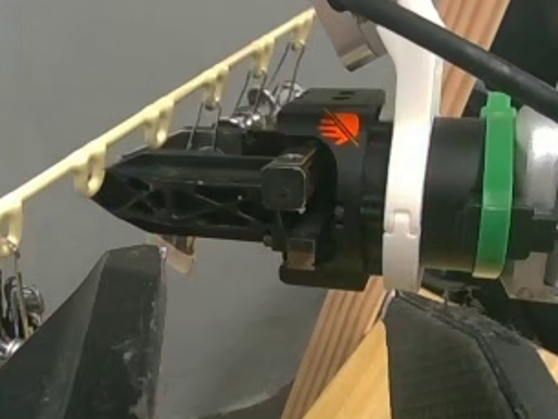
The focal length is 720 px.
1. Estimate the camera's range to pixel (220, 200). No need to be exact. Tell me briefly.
9 in.
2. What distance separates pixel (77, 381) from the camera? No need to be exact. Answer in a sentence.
Pixel (77, 381) sits about 3 in away.
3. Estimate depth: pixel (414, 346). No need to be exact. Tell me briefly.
Around 4 in.
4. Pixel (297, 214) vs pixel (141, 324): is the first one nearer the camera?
No
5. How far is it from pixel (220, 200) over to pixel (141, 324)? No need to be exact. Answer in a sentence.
They're about 6 in apart.
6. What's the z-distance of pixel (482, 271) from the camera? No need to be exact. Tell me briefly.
8 in.
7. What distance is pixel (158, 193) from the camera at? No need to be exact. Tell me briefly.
Somewhere near 9 in.
